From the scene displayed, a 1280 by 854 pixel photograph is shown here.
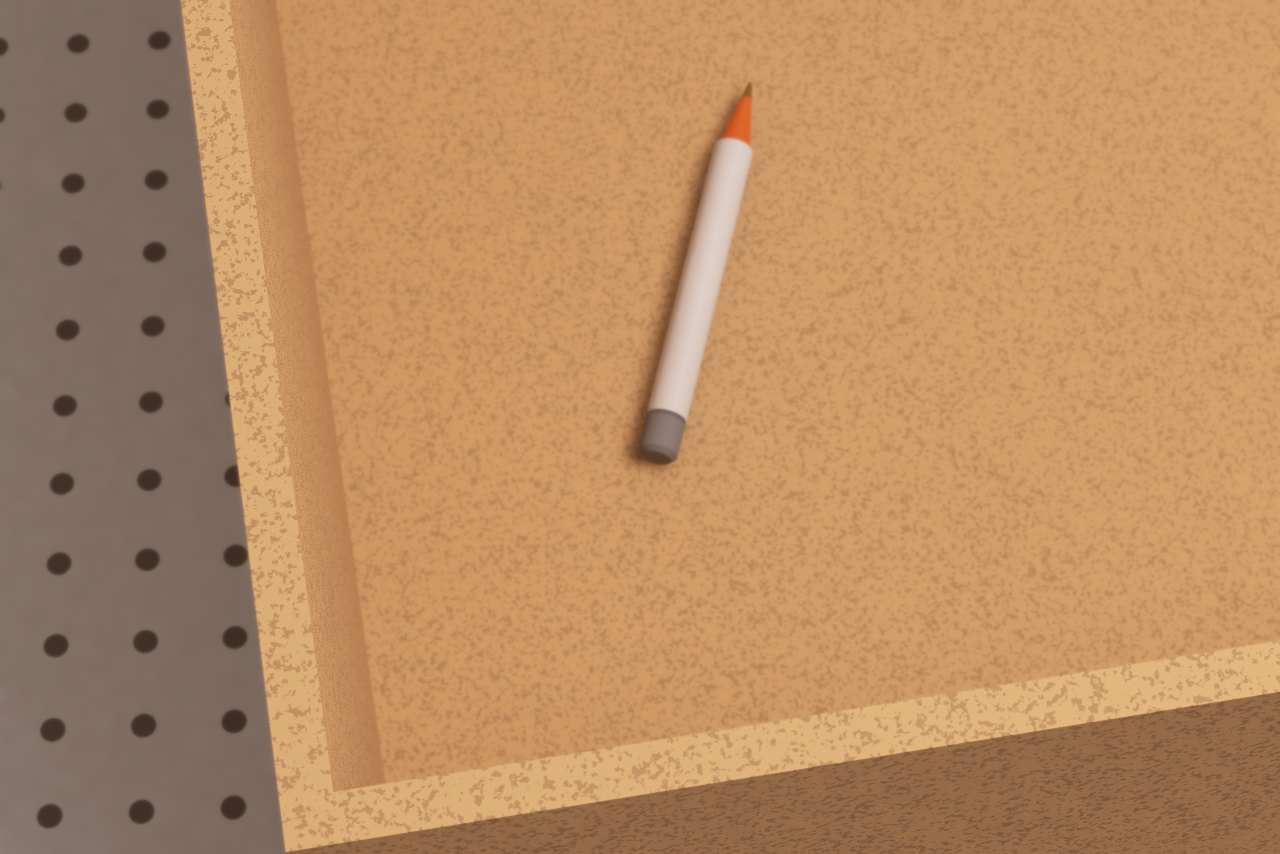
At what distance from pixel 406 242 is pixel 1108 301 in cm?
14.4

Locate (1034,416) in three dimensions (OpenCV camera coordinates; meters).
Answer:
(0.079, -0.002, 0.603)

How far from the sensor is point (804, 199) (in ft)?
2.049

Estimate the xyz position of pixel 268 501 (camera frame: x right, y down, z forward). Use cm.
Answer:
(-4.4, 0.9, 35.6)

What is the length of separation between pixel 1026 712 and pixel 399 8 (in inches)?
13.32

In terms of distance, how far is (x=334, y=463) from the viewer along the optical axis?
55.3 centimetres

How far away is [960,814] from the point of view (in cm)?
36.7

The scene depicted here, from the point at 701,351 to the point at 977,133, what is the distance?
0.080 m

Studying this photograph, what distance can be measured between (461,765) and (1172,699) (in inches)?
9.70

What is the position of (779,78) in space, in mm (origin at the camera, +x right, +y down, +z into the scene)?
(30, -74, 638)

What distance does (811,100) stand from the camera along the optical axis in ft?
2.084

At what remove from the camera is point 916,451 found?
599mm

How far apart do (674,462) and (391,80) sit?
10.7 cm

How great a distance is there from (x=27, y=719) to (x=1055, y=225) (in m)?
0.230

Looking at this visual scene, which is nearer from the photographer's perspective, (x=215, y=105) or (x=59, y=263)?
(x=215, y=105)

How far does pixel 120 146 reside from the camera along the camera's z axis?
2.078ft

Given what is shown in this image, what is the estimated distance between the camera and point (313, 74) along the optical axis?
2.092 feet

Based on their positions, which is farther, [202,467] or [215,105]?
[202,467]

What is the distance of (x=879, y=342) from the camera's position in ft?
2.001

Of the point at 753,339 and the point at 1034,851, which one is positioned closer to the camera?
the point at 1034,851

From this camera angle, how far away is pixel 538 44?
64.1 centimetres
